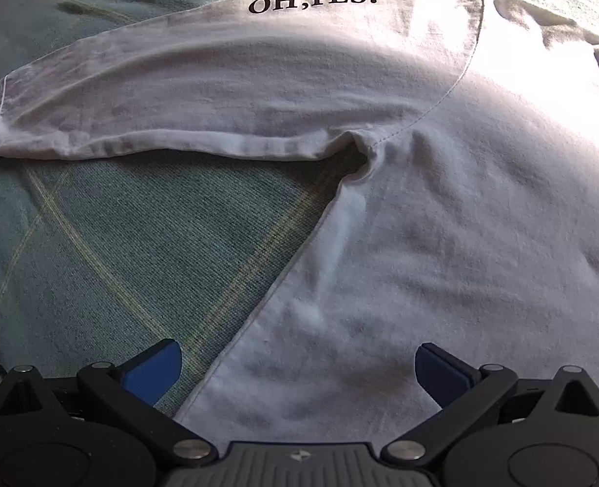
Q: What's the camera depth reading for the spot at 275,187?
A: About 0.19 m
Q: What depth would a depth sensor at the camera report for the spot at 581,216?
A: About 0.15 m
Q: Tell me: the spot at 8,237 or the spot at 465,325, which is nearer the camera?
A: The spot at 465,325
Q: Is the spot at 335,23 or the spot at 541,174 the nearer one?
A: The spot at 541,174
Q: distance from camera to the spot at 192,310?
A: About 0.18 m
